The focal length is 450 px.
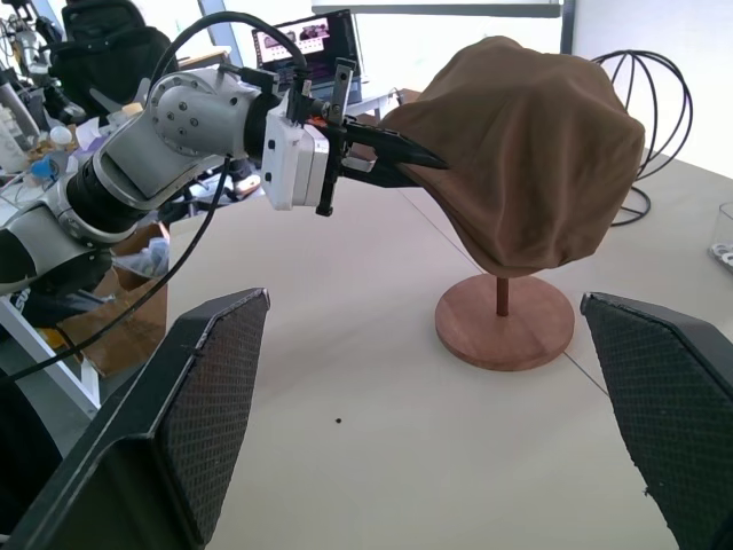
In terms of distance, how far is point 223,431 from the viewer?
7.5 cm

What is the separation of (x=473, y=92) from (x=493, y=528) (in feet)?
0.999

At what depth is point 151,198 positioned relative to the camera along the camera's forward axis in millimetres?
347

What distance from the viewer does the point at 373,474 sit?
1.187 ft

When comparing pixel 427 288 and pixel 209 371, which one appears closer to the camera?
pixel 209 371

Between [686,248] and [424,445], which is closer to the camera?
[424,445]

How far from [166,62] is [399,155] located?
17.5 centimetres

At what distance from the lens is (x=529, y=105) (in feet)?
0.987

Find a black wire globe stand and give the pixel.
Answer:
(655, 126)

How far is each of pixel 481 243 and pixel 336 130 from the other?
131 mm

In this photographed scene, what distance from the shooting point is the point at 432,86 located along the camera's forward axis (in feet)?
1.138

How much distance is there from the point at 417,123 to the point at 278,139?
0.119 metres

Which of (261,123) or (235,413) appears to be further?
(261,123)

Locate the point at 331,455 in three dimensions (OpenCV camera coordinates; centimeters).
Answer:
(-2.5, 15.4, 38.3)

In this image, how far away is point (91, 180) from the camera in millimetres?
342

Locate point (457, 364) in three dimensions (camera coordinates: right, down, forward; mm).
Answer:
(94, 87, 437)

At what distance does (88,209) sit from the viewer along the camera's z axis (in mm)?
349

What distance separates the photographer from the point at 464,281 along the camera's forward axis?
522 mm
